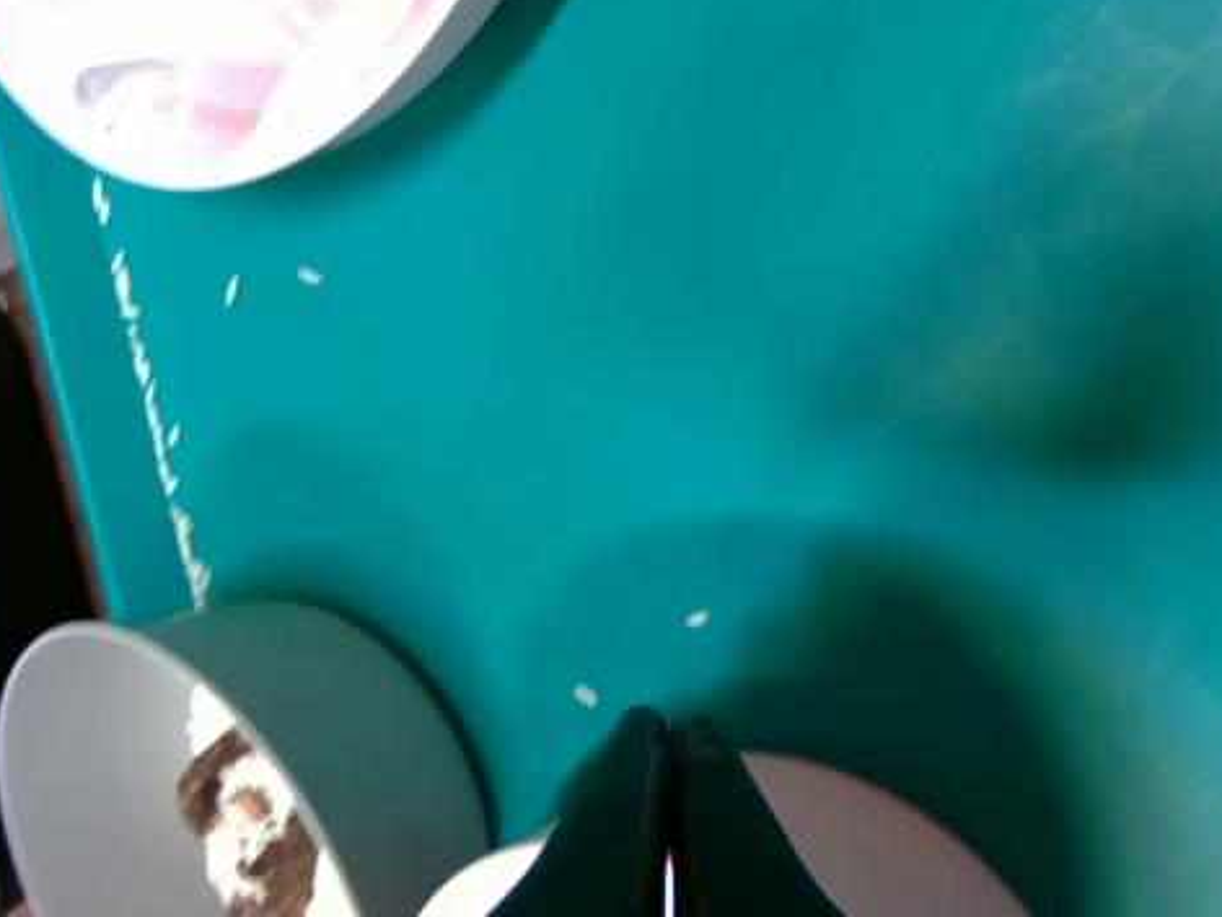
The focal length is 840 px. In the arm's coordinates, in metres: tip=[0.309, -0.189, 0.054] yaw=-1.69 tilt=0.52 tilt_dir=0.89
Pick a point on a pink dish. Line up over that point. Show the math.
Pink dish: pixel (881, 853)
Going straight down, the gripper lands at: (810, 596)
Gap right in the image ≈ 0.017 m
Gap up in the image ≈ -0.036 m
Image right, in the arm's axes = (cos(yaw), sin(yaw)) = (cos(-1.69), sin(-1.69)) = (-0.119, -0.993)
Image up, in the arm's axes = (-sin(yaw), cos(yaw)) = (0.993, -0.119)
Move = gap right · image right + gap up · image up = 0.017 · (-0.119, -0.993) + (-0.036) · (0.993, -0.119) = (-0.038, -0.013) m
Goal = tip + move = (0.309, -0.189) + (-0.038, -0.013) = (0.271, -0.202) m
Length of the move = √((-0.038)² + (-0.013)²) = 0.040 m
Lined up already (within 0.02 m)? 0.040 ≥ 0.02, so no
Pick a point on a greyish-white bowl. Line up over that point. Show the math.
Greyish-white bowl: pixel (151, 736)
Going straight down, the gripper lands at: (810, 596)
Gap right in the image ≈ -0.156 m
Gap up in the image ≈ -0.056 m
Image right, in the arm's axes = (cos(yaw), sin(yaw)) = (cos(-1.69), sin(-1.69)) = (-0.119, -0.993)
Image up, in the arm's axes = (-sin(yaw), cos(yaw)) = (0.993, -0.119)
Move = gap right · image right + gap up · image up = -0.156 · (-0.119, -0.993) + (-0.056) · (0.993, -0.119) = (-0.037, 0.162) m
Goal = tip + move = (0.309, -0.189) + (-0.037, 0.162) = (0.272, -0.027) m
Length of the move = √((-0.037)² + 0.162²) = 0.166 m
Lined up already (within 0.02 m)? 0.166 ≥ 0.02, so no
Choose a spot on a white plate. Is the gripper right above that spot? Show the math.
White plate: pixel (231, 60)
Going straight down, the gripper lands at: (810, 596)
Gap right in the image ≈ -0.119 m
Gap up in the image ≈ 0.096 m
Image right, in the arm's axes = (cos(yaw), sin(yaw)) = (cos(-1.69), sin(-1.69)) = (-0.119, -0.993)
Image up, in the arm's axes = (-sin(yaw), cos(yaw)) = (0.993, -0.119)
Move = gap right · image right + gap up · image up = -0.119 · (-0.119, -0.993) + 0.096 · (0.993, -0.119) = (0.109, 0.107) m
Goal = tip + move = (0.309, -0.189) + (0.109, 0.107) = (0.418, -0.082) m
Length of the move = √(0.109² + 0.107²) = 0.153 m
Lined up (within 0.02 m)? 0.153 ≥ 0.02, so no
